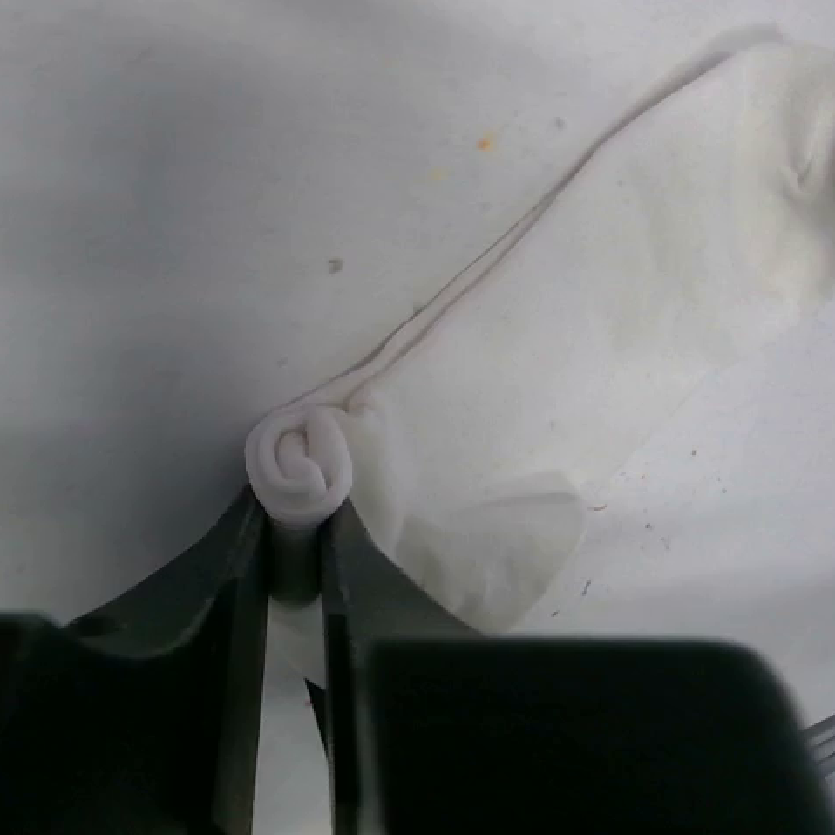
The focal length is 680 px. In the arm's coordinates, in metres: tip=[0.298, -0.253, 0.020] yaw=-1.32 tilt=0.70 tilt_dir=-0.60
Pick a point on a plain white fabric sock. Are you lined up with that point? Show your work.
Plain white fabric sock: pixel (710, 225)
Where the gripper would land, going straight down: (299, 502)
Offset right in the picture: about 0.129 m
Offset up in the picture: about 0.048 m
Picture right, in the arm's axes = (cos(yaw), sin(yaw)) = (cos(-1.32), sin(-1.32)) = (0.248, -0.969)
Picture up, in the arm's axes = (-sin(yaw), cos(yaw)) = (0.969, 0.248)
Move = offset right * picture right + offset up * picture up = 0.129 * (0.248, -0.969) + 0.048 * (0.969, 0.248) = (0.079, -0.113) m
New position = tip + move = (0.298, -0.253) + (0.079, -0.113) = (0.377, -0.366) m
Length of the move = sqrt(0.079^2 + (-0.113)^2) = 0.138 m
Lined up (within 0.02 m)? 0.138 >= 0.02, so no
